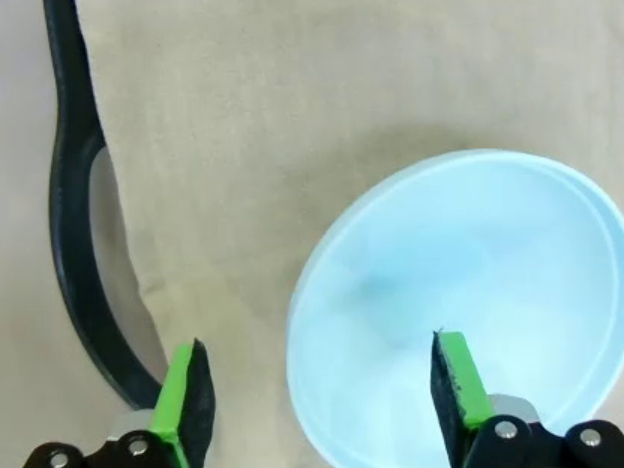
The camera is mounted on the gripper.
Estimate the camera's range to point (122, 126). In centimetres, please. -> 15.4 cm
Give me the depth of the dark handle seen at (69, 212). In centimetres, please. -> 14.7 cm
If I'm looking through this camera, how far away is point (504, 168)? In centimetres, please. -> 15.5 cm
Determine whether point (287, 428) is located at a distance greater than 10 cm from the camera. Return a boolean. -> True
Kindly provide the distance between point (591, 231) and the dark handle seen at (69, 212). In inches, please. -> 6.3 in
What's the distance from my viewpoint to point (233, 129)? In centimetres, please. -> 16.7 cm
